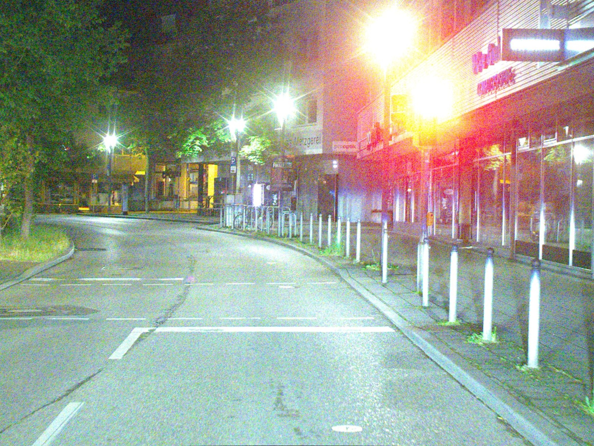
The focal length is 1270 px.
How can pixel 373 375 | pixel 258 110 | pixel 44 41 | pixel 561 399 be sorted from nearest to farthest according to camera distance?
pixel 561 399, pixel 373 375, pixel 44 41, pixel 258 110

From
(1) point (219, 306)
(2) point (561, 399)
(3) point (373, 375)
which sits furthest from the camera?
(1) point (219, 306)

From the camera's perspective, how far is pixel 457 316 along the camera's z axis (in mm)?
15537

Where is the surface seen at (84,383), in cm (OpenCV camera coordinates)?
(-174, 130, 1043)

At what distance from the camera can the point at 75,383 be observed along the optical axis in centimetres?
1035

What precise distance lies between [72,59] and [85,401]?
70.2ft

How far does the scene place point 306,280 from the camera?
2257 centimetres

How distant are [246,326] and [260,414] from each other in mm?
5800

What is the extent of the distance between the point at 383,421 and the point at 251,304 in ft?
29.9

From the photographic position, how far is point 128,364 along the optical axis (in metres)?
11.5

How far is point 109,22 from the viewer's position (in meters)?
34.2

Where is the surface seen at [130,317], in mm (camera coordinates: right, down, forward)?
(-2095, 1182, 15950)

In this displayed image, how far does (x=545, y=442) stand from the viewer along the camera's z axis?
25.5 ft

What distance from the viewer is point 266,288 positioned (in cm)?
2076

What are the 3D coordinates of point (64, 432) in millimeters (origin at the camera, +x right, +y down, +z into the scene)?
(-1510, 1348, 8241)

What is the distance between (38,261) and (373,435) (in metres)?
18.9

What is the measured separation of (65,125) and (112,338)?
1152 inches

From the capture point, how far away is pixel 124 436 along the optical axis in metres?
8.15

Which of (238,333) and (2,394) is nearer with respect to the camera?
(2,394)

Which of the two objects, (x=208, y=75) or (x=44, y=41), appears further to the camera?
(x=208, y=75)

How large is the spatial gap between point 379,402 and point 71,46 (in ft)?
68.7

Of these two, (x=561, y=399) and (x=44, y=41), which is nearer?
(x=561, y=399)

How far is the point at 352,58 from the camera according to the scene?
60.7 metres
